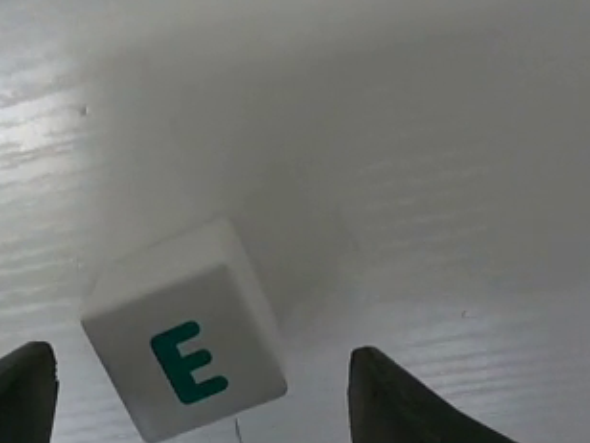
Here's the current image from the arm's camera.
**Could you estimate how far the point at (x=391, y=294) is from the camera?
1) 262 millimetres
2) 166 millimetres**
2

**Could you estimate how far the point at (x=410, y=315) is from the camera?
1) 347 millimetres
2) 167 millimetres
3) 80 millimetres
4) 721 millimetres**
2

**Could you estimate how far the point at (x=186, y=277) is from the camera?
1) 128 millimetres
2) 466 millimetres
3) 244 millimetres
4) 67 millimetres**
1

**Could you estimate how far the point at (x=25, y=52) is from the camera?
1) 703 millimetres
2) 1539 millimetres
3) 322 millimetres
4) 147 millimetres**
4

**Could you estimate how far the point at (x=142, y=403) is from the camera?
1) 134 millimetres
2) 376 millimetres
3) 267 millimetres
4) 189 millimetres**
1

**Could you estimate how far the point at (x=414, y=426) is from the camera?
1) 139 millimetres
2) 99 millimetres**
2

